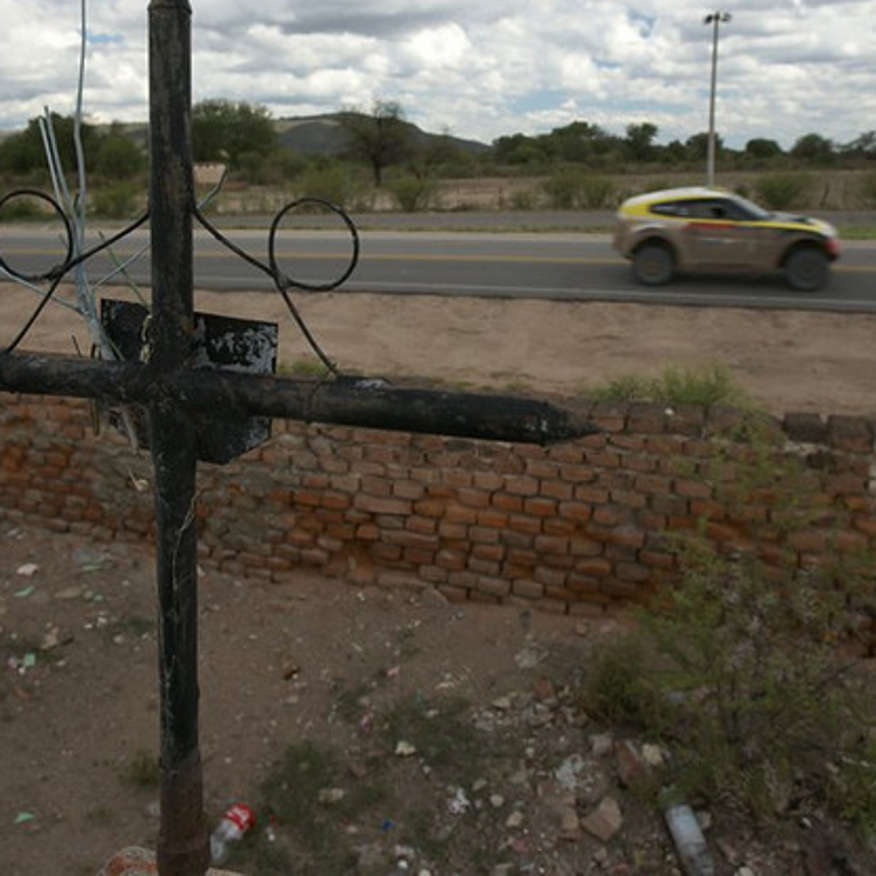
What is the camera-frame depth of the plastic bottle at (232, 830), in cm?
400.4
